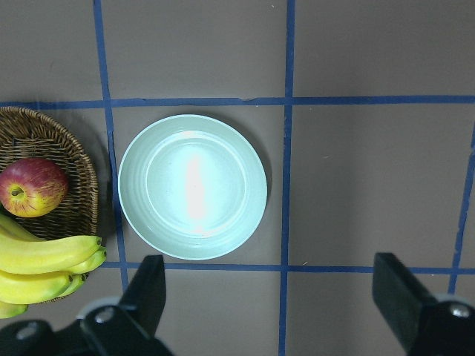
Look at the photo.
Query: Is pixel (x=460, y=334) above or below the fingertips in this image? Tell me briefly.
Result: In the image, pixel (x=460, y=334) is below the fingertips.
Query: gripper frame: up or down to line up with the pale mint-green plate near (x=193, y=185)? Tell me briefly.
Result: It's down.
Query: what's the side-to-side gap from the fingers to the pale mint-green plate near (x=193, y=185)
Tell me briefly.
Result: For the pale mint-green plate: 0.086 m left.
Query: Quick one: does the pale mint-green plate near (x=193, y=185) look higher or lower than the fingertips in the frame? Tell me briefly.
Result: In the frame, the pale mint-green plate near (x=193, y=185) appears higher than the fingertips.
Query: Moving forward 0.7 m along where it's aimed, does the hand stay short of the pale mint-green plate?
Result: no
